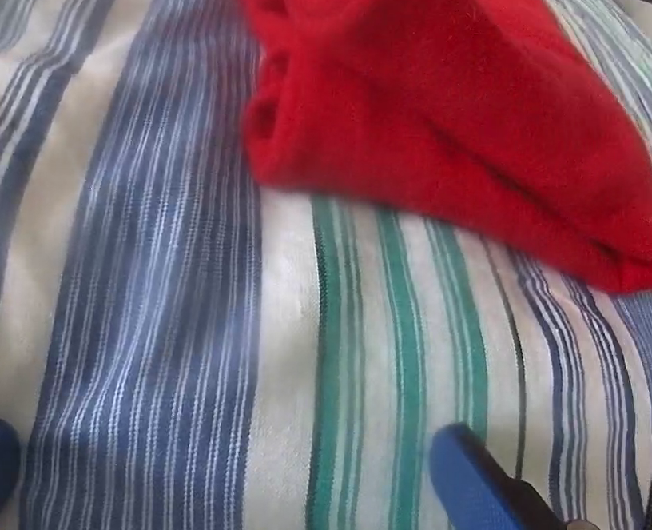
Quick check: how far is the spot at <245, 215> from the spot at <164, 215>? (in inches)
0.9 inches

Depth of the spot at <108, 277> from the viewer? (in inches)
4.0 inches

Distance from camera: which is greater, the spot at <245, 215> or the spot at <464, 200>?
The spot at <464, 200>

